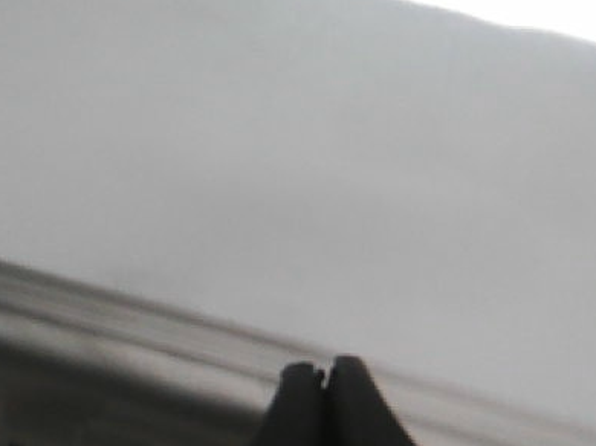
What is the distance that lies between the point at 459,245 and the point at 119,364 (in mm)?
95

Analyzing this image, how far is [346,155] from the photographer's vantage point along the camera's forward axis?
0.20 m

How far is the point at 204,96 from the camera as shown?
7.94 inches

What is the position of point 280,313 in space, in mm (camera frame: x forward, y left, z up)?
(199, 5, -24)

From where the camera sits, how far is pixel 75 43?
202mm

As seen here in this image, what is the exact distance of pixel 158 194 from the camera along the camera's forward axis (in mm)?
200

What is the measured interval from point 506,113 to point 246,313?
8.9cm

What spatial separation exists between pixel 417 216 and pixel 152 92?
0.257ft

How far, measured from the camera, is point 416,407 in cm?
19.7

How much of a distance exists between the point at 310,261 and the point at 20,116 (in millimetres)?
86

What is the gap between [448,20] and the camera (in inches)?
8.07

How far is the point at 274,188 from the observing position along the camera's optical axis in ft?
0.66

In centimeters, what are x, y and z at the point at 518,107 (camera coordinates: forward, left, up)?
(20.3, -6.1, 3.2)

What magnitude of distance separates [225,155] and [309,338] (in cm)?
5.4

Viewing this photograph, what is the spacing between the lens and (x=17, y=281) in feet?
0.64

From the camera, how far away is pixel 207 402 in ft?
0.68

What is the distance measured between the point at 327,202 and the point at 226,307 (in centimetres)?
3.9

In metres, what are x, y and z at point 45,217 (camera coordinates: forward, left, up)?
(0.201, 0.066, 0.001)
